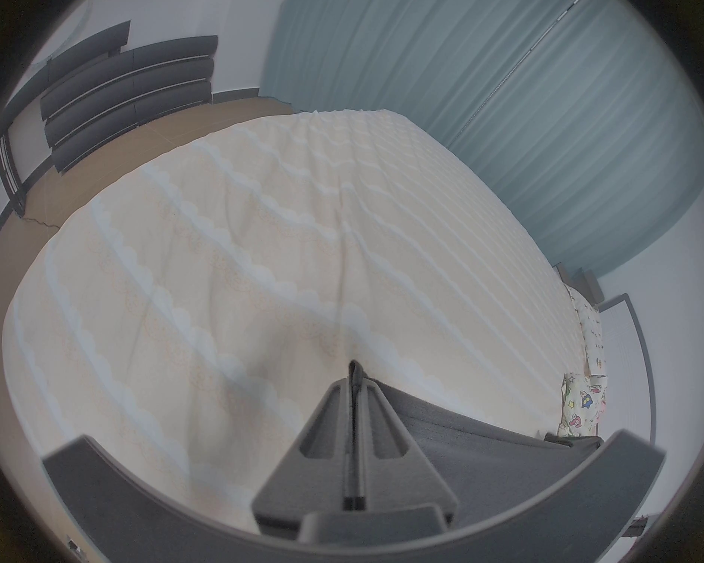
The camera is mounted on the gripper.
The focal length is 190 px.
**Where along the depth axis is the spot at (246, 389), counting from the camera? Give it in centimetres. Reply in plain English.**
In camera coordinates, the spot at (246, 389) has a depth of 12.0 centimetres.

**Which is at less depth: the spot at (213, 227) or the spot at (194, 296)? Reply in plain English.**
Looking at the spot at (213, 227) and the spot at (194, 296), what sits nearer the lens is the spot at (194, 296).

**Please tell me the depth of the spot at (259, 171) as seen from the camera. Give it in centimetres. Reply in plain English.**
From the lens, the spot at (259, 171) is about 21.7 centimetres away.

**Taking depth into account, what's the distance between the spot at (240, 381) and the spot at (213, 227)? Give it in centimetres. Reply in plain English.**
As the crow flies, the spot at (240, 381) to the spot at (213, 227) is 14.4 centimetres.

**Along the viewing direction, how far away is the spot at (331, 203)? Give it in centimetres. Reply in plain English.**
The spot at (331, 203) lies at roughly 24.4 centimetres from the camera.

